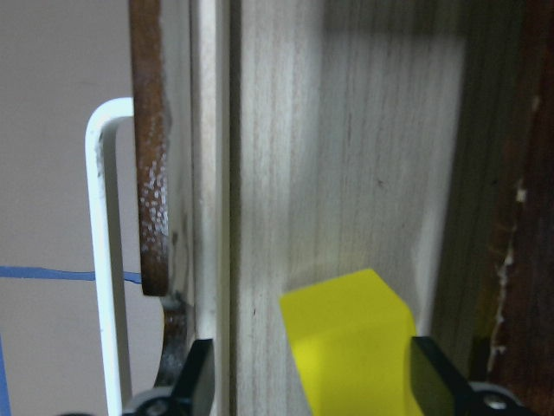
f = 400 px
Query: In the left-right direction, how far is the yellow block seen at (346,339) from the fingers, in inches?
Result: 0.6 right
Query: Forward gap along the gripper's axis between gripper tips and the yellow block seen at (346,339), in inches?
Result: 0.4
